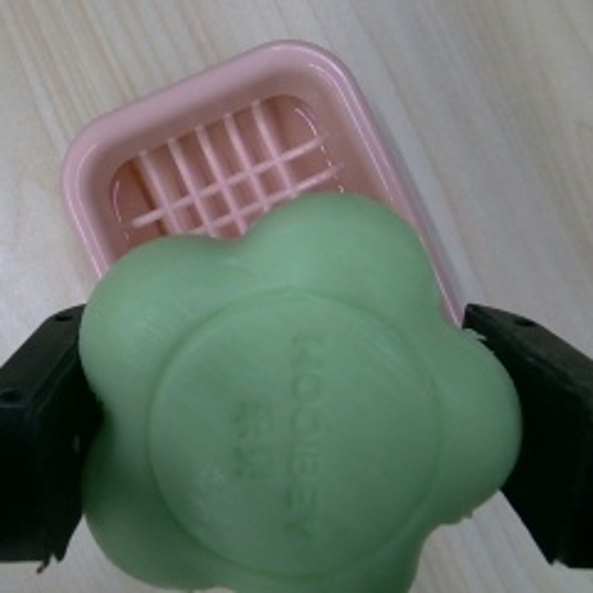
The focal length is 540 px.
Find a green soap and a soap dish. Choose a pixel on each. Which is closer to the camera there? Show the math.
Green soap: pixel (310, 436), depth ≈ 6.5 cm
Soap dish: pixel (253, 137), depth ≈ 15.7 cm
Comparison: 6.5 < 15.7
Closer to the camera: green soap
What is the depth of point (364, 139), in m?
0.14
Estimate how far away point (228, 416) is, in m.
0.07
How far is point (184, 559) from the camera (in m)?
0.07
